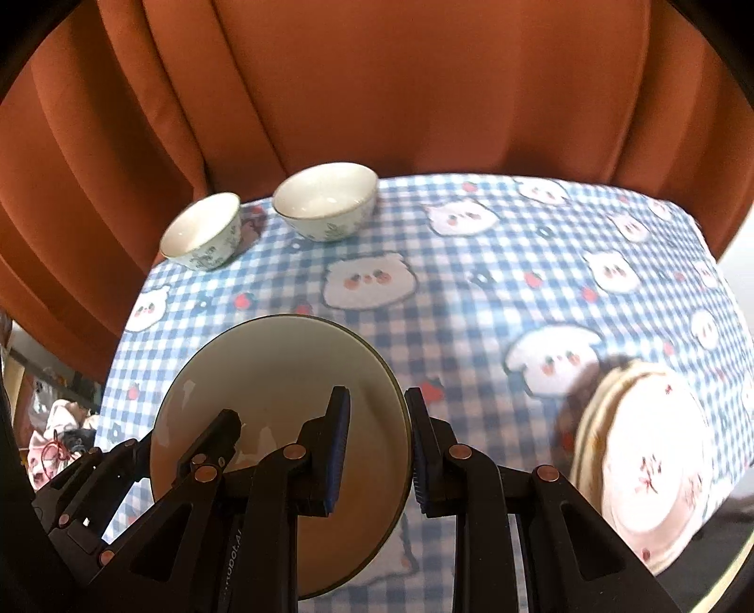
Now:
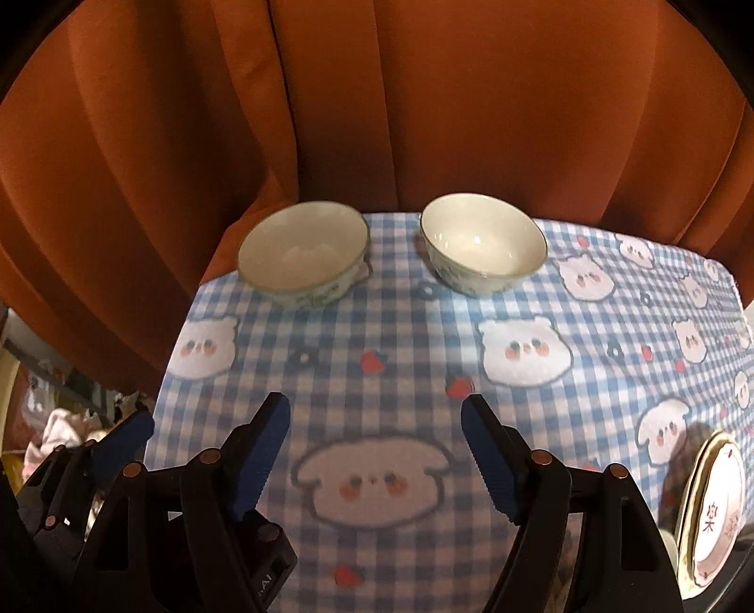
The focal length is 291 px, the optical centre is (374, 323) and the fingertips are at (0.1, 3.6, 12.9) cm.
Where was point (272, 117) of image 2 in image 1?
[178, 142]
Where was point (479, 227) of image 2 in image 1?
[329, 190]
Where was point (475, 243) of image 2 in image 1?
[328, 202]
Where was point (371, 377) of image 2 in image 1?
[241, 310]
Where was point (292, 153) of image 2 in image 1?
[199, 165]
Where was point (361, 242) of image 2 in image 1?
[235, 216]
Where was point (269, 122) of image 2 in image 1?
[177, 146]
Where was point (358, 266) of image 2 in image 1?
[229, 233]
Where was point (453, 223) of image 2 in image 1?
[309, 190]
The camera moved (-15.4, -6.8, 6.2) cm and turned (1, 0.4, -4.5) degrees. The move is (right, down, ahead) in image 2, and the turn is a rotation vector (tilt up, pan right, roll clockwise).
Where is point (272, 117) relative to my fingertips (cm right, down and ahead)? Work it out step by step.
Match in image 1: (178, 142)
Lens distortion: too large to triangulate
Depth by eye ≈ 21.3 cm
Right of the camera ≈ -9.7 cm
Down from the camera ≈ -19.6 cm
Offset = (right, down, depth) − fingertips = (-9.7, -19.6, 21.3) − (0.1, 3.6, 12.9) = (-9.8, -23.2, 8.4) cm
Between the fingers? no
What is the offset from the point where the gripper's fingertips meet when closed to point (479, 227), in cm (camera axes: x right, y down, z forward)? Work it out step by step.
Match in image 1: (329, 190)
Lens distortion: too large to triangulate
Depth by eye ≈ 29.3 cm
Right of the camera ≈ 11.5 cm
Down from the camera ≈ -10.5 cm
Offset = (right, down, depth) − fingertips = (11.5, -10.5, 29.3) − (0.1, 3.6, 12.9) = (11.4, -14.1, 16.4) cm
Between the fingers? no
